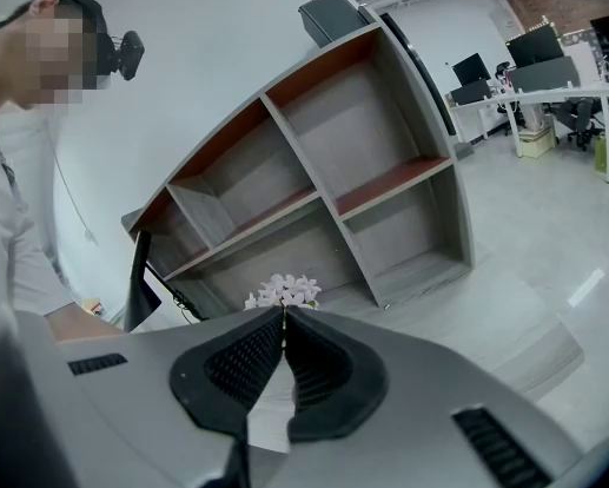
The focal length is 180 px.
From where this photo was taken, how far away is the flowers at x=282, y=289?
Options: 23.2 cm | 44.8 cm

44.8 cm

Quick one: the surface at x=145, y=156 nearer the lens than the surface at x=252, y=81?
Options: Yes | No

No

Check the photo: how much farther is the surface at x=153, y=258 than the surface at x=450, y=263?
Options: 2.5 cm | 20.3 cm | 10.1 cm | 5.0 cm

10.1 cm

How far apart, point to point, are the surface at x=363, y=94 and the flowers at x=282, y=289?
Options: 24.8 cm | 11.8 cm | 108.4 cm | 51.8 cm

51.8 cm

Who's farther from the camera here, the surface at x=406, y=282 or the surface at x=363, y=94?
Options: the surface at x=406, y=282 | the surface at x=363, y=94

the surface at x=406, y=282

